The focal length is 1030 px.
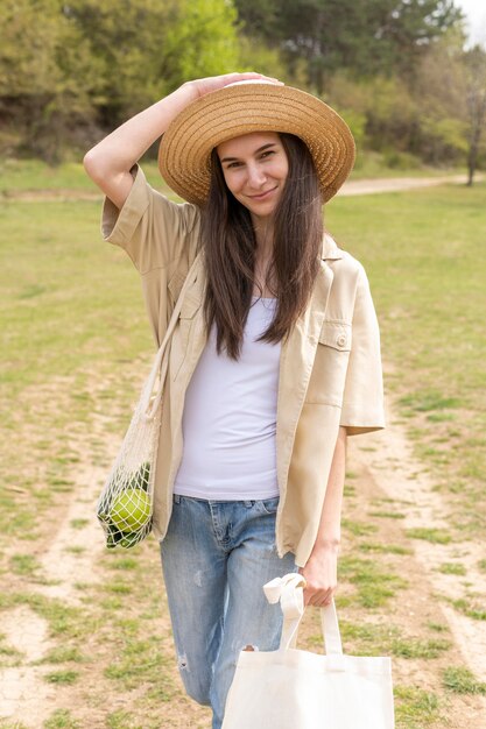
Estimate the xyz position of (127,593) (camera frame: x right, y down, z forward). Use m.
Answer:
(-0.57, 1.13, 5.09)

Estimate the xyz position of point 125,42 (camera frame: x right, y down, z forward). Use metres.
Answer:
(-4.63, -12.69, 40.56)

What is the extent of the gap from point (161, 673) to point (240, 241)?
2249 mm

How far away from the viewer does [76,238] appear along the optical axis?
21.1 meters

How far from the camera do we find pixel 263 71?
1984 inches

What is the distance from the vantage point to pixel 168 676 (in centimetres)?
420

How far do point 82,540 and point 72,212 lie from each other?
20108 mm

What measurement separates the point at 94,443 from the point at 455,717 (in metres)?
4.53

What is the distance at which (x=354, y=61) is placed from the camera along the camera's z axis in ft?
192

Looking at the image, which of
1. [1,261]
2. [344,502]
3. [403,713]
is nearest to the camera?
[403,713]

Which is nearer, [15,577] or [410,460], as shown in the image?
[15,577]

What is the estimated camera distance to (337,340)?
8.40ft

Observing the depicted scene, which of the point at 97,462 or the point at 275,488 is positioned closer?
the point at 275,488

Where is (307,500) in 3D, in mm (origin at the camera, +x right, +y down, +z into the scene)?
(157, 333, 2527)

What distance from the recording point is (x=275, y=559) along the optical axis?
2592 mm

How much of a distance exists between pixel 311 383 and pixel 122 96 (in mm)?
39796

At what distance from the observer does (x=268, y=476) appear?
256 centimetres

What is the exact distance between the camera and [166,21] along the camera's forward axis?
41.3 m

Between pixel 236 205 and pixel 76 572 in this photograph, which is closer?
pixel 236 205

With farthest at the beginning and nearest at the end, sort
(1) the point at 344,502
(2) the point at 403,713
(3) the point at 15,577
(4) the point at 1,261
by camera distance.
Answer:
(4) the point at 1,261, (1) the point at 344,502, (3) the point at 15,577, (2) the point at 403,713

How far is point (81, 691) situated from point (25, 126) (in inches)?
1424

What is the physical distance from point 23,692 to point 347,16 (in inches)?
2307

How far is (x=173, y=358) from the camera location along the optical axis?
2.60 meters
